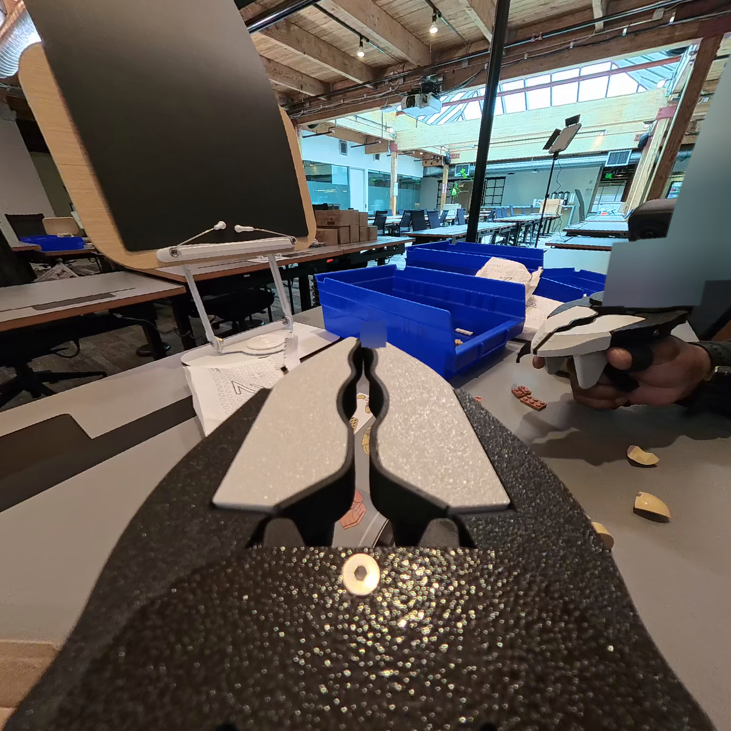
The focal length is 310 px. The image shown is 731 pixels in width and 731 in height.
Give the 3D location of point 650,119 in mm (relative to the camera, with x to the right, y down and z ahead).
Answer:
(4363, -3757, 4689)

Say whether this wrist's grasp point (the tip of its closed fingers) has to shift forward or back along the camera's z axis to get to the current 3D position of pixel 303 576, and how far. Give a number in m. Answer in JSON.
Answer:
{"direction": "back", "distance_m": 0.094}

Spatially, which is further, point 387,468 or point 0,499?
point 0,499

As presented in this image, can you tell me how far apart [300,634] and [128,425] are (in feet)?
1.26

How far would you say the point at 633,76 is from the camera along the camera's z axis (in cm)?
463.9

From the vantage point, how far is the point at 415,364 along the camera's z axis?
10.7 centimetres

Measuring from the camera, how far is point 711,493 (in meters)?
0.25

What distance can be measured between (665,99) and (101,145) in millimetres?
7328

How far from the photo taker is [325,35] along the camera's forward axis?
464.8cm

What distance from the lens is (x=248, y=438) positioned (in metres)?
0.08

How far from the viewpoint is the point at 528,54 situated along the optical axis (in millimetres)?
4524

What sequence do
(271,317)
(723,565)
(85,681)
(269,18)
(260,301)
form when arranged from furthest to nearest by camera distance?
(269,18)
(271,317)
(260,301)
(723,565)
(85,681)

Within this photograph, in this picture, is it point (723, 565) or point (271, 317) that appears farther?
point (271, 317)

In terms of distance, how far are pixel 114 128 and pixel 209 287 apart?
1.58 metres

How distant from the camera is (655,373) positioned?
287 mm

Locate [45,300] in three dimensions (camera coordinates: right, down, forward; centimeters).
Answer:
(-135.1, -27.6, 129.6)

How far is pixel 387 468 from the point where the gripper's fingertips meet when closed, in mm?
80

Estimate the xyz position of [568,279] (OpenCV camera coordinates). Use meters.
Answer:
(0.667, -0.283, 1.006)

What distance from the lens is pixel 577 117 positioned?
9.949 feet

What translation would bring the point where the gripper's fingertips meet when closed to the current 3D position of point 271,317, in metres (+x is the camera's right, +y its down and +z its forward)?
(-0.881, -0.440, 2.727)

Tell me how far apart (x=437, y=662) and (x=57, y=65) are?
575 millimetres

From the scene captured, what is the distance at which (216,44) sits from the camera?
45.4cm

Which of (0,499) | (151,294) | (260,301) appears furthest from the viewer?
(260,301)

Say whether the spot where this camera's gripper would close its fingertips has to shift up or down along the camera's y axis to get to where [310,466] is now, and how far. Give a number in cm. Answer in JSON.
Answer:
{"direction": "down", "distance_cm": 3.4}

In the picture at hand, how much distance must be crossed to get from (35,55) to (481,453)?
22.08 inches

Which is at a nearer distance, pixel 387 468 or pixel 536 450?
pixel 387 468

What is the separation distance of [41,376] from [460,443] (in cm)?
266.6
